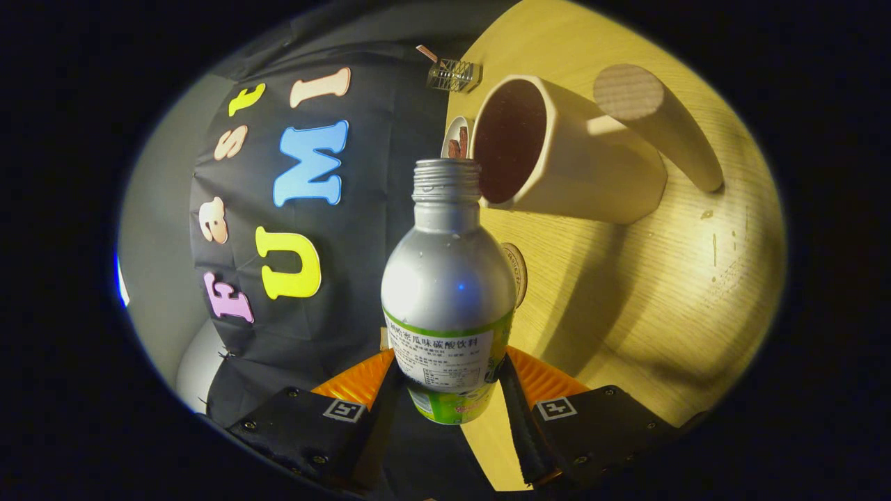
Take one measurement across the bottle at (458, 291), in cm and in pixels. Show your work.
Physical size ≈ 5.8 cm
Edges: (381, 291), (514, 291)
Size in the image = 514 − 381 = 133 px
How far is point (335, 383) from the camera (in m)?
0.091
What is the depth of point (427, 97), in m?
0.606
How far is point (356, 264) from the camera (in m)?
0.736
